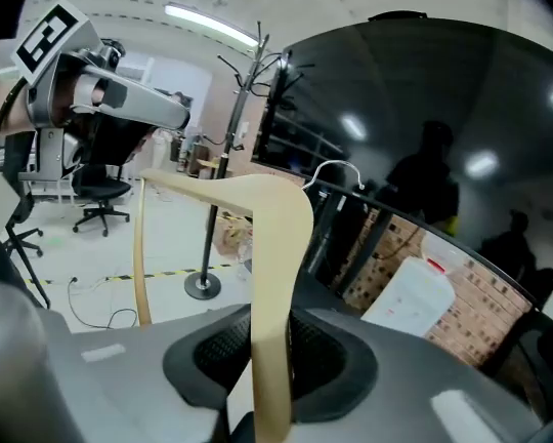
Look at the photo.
(1) From the camera, how far is the surface at 360,121 (m)?
Solution: 0.36 m
(2) From the camera, how far is the surface at 165,279 (m)?
Solution: 0.96 m
(3) From the camera, how far is the surface at 220,139 (m)?
Solution: 3.22 m
(4) From the camera, how far is the surface at 221,93 (m)?
Solution: 3.18 m
(5) From the camera, how far is the surface at 368,111 (m)?
Solution: 0.34 m
(6) From the camera, how far is the surface at 138,190 (m)?
Solution: 2.14 m
